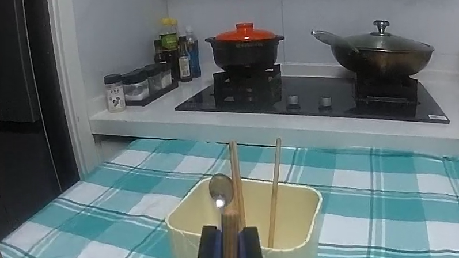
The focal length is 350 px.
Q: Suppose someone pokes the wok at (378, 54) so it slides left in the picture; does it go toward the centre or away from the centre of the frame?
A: Toward the centre
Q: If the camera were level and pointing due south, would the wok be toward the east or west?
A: West
